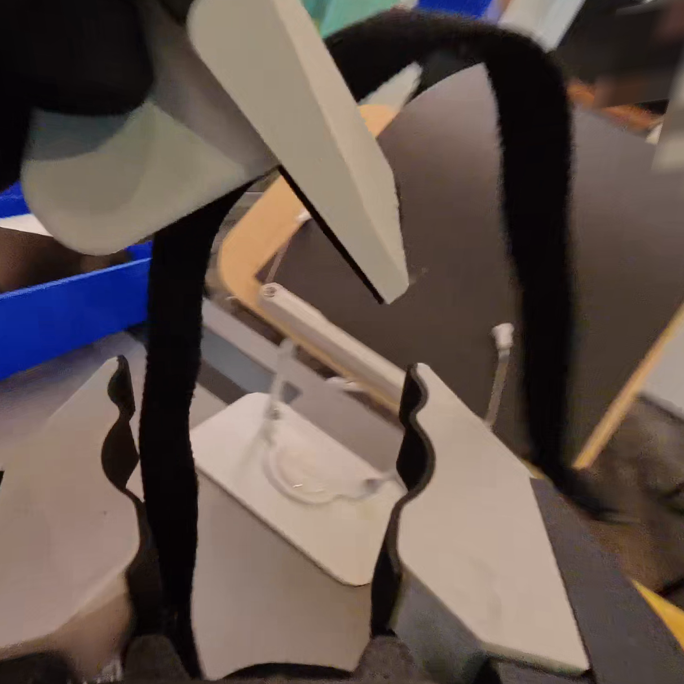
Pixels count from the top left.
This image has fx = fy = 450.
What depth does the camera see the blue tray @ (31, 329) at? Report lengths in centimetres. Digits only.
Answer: 38.0
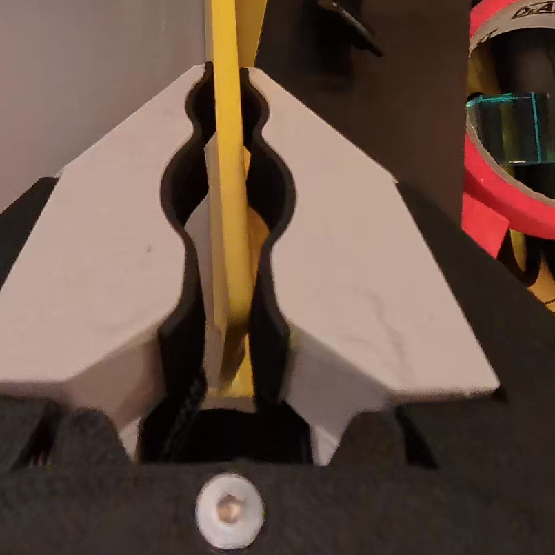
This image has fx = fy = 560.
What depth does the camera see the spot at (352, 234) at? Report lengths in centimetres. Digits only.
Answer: 8.7
